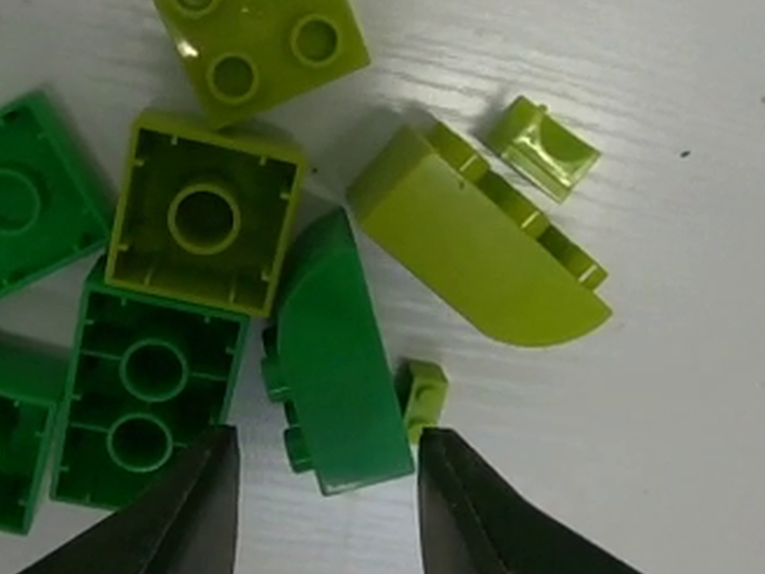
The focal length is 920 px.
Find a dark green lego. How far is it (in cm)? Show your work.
Location: (330, 374)
Edges: (264, 372), (381, 339)
Size in pixels = √((381 − 264)² + (372 − 339)²) = 122 px
Real size ≈ 2.3 cm
Distance = focal length × real size ÷ size in pixels = 920 × 2.3 ÷ 122 = 17.3 cm
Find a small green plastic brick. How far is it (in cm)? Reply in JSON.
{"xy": [250, 1], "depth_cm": 16.1}
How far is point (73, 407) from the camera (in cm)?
17.8
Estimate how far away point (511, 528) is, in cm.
9.8
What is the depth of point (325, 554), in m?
0.220
